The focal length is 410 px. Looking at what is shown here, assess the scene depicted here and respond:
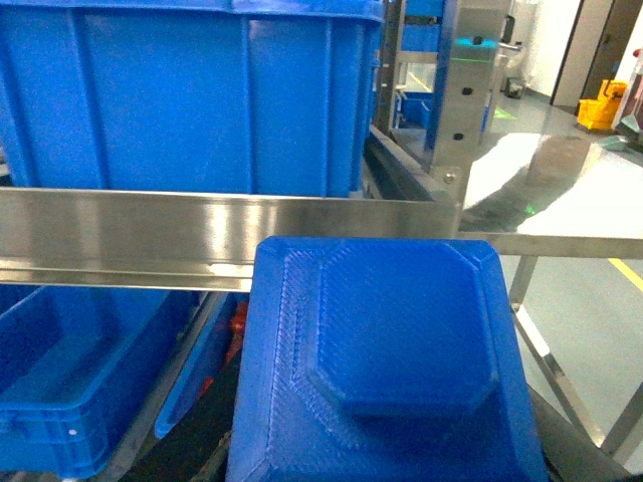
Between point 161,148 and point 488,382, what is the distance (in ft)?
1.16

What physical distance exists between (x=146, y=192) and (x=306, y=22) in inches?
7.53

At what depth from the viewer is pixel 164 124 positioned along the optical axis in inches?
13.39

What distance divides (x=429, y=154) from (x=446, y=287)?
457 millimetres

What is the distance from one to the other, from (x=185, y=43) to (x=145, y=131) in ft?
0.26

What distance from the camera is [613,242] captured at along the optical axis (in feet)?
2.13

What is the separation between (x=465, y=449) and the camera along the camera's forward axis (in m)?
0.06

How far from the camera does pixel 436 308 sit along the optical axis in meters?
0.07

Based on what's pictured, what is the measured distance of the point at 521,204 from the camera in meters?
0.74

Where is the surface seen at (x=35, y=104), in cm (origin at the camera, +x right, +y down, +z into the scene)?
(-24.5, -12.2, 33.6)

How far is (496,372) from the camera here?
0.202 ft

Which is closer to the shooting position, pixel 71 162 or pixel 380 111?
pixel 71 162

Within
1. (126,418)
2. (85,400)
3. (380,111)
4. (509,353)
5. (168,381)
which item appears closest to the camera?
(509,353)

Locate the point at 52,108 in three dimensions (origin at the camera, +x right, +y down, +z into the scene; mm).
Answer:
(-232, -118, 336)

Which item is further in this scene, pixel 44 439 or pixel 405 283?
pixel 44 439

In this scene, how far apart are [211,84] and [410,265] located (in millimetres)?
312

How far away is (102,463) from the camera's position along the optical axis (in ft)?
2.32

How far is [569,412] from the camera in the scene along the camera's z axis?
1.09m

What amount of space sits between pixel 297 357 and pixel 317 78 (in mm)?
306

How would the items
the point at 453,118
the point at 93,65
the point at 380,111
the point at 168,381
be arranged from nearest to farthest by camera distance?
1. the point at 93,65
2. the point at 453,118
3. the point at 168,381
4. the point at 380,111

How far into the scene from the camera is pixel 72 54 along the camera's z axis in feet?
1.04

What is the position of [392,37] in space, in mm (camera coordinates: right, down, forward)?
(148, -520, 984)

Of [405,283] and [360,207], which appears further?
[360,207]
